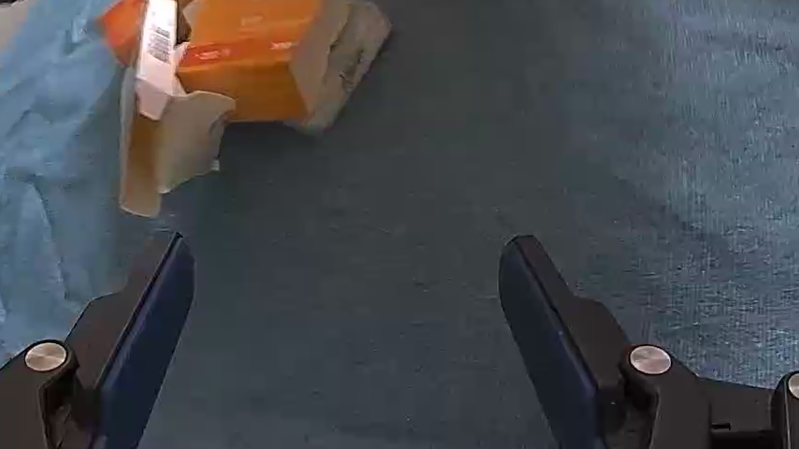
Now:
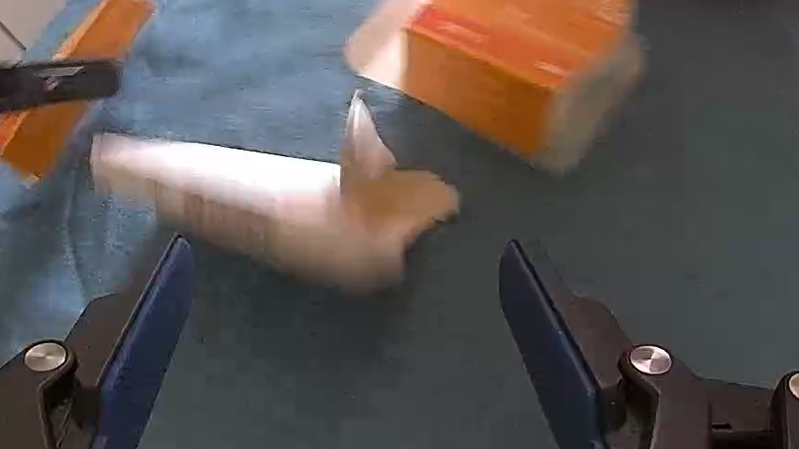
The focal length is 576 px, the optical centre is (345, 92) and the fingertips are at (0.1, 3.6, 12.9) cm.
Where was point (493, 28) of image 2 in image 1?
[235, 39]
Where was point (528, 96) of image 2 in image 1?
[277, 76]
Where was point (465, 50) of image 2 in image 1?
[218, 65]
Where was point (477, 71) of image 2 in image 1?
[234, 75]
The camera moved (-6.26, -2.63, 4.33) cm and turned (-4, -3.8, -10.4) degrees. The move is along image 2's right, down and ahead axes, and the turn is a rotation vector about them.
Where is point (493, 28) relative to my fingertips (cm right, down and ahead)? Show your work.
Same point in image 1: (235, 39)
Lens distortion: small
Without the rotation = (235, 39) rotated by (4, 3.8, 10.4) degrees = (288, -17)
Shift in x = 288 - 493 = -205 px
Pixels from centre = 288 - 345 = -57 px
Depth = (focal length · move right - pixels from centre · move ahead) / shift = (576 · (-6.26) - (-57) · 4.33) / (-205) = (-3605.76 - (-246.81)) / (-205) = -3358.95 / (-205) = 16.4 cm
Right of the camera ≈ 4.4 cm
Down from the camera ≈ -1.9 cm
From the fingertips = (right, down, depth) - fingertips = (4.4, -1.9, 16.4) - (0.1, 3.6, 12.9) = (4.3, -5.5, 3.5) cm
Is that point where the fingertips would close? no
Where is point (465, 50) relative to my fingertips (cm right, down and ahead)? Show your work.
Same point in image 1: (218, 65)
Lens distortion: small
Without the rotation = (218, 65) rotated by (4, 3.8, 10.4) degrees = (267, 6)
Shift in x = 267 - 465 = -198 px
Pixels from centre = 267 - 345 = -78 px
Depth = (focal length · move right - pixels from centre · move ahead) / shift = (576 · (-6.26) - (-78) · 4.33) / (-198) = (-3605.76 - (-337.74)) / (-198) = -3268.02 / (-198) = 16.5 cm
Right of the camera = (x - centre x) · depth / focal length = (465 - 345) · 16.5 / 576 = 3.4 cm
Down from the camera = (y - centre y) · depth / focal length = (50 - 92) · 16.5 / 576 = -1.2 cm
From the fingertips = (right, down, depth) - fingertips = (3.4, -1.2, 16.5) - (0.1, 3.6, 12.9) = (3.3, -4.8, 3.6) cm
Is that point where the fingertips would close? no
